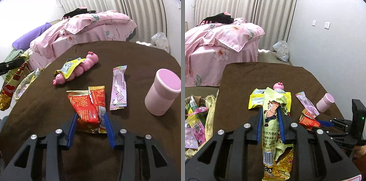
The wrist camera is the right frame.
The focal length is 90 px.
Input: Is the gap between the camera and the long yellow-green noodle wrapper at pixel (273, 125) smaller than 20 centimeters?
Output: yes
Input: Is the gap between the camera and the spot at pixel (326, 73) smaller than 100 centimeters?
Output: yes
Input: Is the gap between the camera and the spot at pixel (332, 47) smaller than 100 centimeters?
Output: yes
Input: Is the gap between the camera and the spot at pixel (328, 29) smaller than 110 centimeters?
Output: yes
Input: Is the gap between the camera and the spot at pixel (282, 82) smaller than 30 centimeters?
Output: no
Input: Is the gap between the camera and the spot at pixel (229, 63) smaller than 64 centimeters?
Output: yes
